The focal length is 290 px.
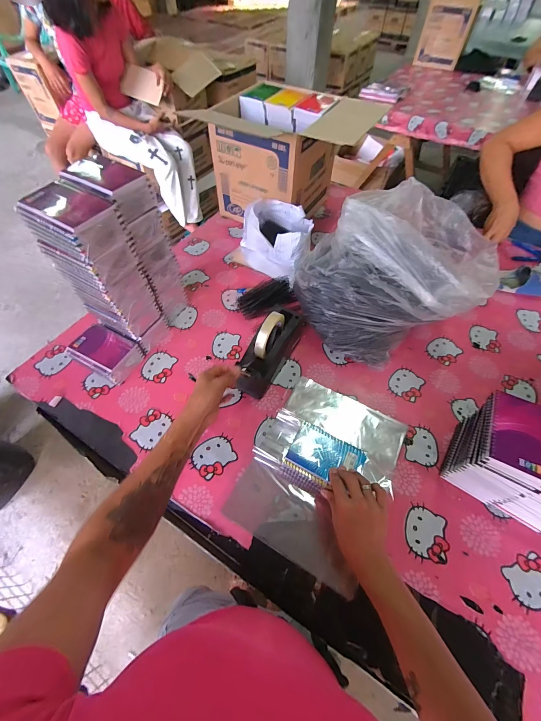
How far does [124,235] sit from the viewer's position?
0.515 metres

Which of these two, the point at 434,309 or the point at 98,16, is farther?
the point at 98,16

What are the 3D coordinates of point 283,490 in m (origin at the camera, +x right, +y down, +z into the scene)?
(0.025, 0.247, 0.555)

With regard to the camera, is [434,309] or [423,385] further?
[423,385]

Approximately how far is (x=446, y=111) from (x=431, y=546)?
2.262 meters

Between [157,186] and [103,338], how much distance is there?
5.300ft

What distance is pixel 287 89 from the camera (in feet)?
3.020

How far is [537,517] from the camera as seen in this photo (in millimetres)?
508

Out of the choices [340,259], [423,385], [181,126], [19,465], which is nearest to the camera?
[340,259]

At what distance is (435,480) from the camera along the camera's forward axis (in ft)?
1.872

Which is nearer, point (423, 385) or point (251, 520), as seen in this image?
point (251, 520)

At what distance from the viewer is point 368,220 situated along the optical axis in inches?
22.79

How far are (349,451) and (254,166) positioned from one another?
807mm

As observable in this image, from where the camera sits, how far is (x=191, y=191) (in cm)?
191.2

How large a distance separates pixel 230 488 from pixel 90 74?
206.6cm

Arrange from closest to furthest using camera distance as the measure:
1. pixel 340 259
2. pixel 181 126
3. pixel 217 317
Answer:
pixel 340 259 → pixel 217 317 → pixel 181 126

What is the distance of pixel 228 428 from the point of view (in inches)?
24.40

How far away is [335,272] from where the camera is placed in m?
0.612

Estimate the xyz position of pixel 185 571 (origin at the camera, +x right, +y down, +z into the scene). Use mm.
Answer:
(-356, 886, 1229)

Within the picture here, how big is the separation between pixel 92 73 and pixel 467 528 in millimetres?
2336

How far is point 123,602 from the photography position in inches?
45.51

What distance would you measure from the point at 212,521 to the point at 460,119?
7.580 ft

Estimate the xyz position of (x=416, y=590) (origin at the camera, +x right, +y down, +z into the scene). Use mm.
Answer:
(242, 382, 485)
